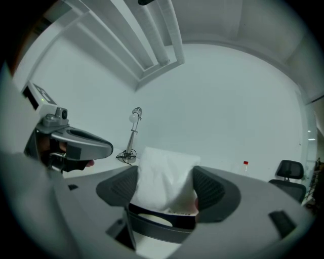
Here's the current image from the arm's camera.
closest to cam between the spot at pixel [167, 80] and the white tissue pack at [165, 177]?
The white tissue pack at [165, 177], it seems.

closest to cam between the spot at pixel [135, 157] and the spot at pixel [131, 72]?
The spot at pixel [135, 157], it seems.

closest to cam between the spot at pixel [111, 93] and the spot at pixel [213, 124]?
The spot at pixel [213, 124], it seems.

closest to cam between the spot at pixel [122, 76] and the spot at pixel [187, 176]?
The spot at pixel [187, 176], it seems.

